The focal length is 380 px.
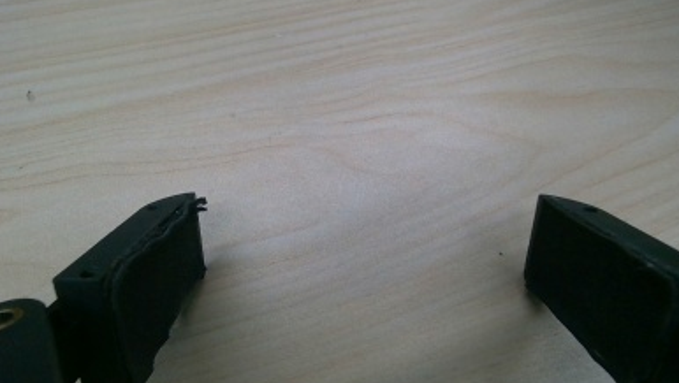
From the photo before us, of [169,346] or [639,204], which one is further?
[639,204]

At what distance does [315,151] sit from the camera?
0.387 feet

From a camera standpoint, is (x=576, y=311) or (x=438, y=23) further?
(x=438, y=23)

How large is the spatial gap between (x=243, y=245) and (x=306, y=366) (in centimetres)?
3.5

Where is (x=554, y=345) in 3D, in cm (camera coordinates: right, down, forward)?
(5.2, 3.7, 9.2)

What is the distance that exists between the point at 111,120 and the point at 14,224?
0.041 metres

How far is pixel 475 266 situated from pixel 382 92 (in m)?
0.064

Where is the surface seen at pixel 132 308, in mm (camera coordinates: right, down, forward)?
(-35, 20, 64)

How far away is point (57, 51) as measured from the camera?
0.137 meters

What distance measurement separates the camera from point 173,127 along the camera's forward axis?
0.122 m

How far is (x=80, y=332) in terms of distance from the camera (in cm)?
6.0

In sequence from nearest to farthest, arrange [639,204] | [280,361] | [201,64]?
[280,361]
[639,204]
[201,64]

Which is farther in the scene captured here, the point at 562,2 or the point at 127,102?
the point at 562,2

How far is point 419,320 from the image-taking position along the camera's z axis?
95 mm

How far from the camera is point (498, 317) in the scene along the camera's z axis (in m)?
0.095

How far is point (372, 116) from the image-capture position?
125 millimetres

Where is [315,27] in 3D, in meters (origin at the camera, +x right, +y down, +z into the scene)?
(-0.009, -0.062, 0.145)

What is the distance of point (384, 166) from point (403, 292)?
1.50 inches

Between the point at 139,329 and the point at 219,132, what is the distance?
70 mm

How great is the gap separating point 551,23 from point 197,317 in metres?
0.160

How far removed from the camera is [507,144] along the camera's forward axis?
120 millimetres

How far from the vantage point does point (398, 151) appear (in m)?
0.118

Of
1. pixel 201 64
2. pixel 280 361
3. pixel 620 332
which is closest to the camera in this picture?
pixel 620 332
